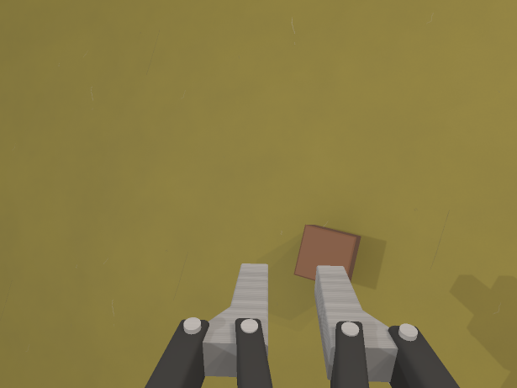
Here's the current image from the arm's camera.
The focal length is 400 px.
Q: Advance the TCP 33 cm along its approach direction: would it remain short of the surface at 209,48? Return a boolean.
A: False
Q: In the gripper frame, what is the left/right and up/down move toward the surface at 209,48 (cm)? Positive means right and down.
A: [-5.6, -4.8]
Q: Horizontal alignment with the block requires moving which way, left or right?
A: right
